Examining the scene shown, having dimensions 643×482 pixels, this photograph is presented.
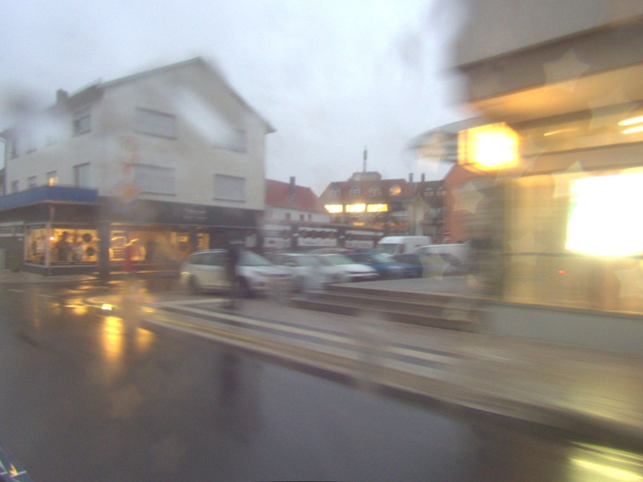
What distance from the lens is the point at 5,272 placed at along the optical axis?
2275 cm

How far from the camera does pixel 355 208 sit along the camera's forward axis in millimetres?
77493

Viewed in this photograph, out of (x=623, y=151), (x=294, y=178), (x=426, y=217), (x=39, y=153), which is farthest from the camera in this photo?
(x=426, y=217)

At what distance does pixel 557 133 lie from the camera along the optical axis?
6.56 m

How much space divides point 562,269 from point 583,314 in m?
0.71

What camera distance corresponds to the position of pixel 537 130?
701 cm

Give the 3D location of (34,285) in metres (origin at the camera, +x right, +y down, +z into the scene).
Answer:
(-13.05, 1.96, 17.67)

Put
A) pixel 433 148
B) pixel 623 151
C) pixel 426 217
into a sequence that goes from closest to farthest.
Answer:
pixel 623 151
pixel 433 148
pixel 426 217

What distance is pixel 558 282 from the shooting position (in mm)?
6551

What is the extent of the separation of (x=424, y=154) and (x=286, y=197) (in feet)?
167

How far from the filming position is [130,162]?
2198 cm

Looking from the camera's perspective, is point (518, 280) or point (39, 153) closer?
point (518, 280)

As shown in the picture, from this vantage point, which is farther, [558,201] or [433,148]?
[433,148]

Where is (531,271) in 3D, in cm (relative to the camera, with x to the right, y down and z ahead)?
(345, 49, 679)

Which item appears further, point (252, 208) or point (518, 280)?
point (252, 208)

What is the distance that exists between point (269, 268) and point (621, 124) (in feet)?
29.3

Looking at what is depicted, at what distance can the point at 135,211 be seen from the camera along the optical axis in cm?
2216

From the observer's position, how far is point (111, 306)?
398 inches

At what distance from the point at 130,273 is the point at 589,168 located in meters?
21.9

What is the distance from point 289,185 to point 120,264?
41.7m

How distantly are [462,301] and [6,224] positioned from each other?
29.8 m

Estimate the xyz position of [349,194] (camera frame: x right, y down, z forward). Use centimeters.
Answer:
(535, -870, 7776)

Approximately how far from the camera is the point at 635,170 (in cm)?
609
